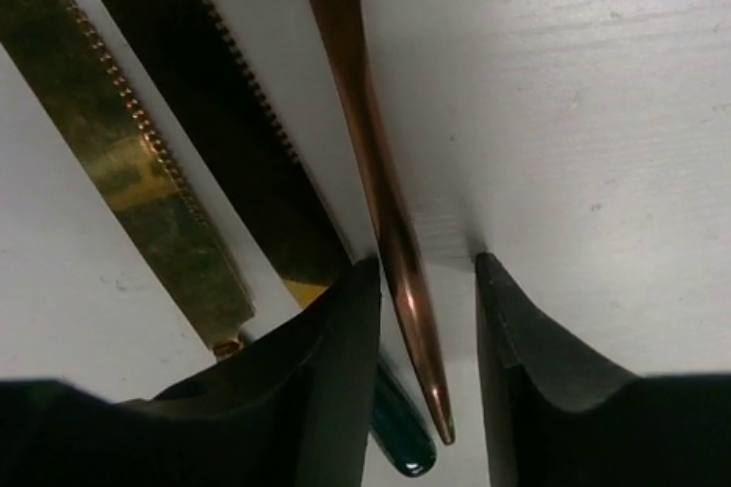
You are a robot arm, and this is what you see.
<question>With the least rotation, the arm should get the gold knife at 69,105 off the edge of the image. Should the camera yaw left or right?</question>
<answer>right</answer>
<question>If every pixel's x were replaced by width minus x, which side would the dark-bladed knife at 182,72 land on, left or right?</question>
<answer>right</answer>
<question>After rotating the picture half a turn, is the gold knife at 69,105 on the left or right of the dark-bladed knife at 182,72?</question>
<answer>right</answer>
